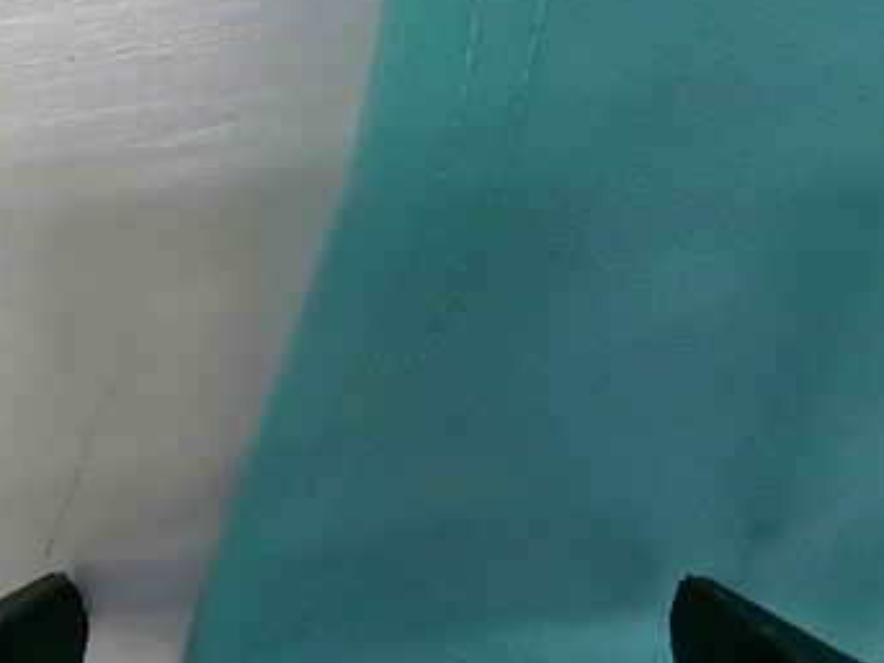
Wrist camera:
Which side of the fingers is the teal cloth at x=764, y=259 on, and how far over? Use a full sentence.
The side offset from the fingertips to the teal cloth works out to 5.0 cm to the right.
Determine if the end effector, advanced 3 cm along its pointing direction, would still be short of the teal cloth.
No
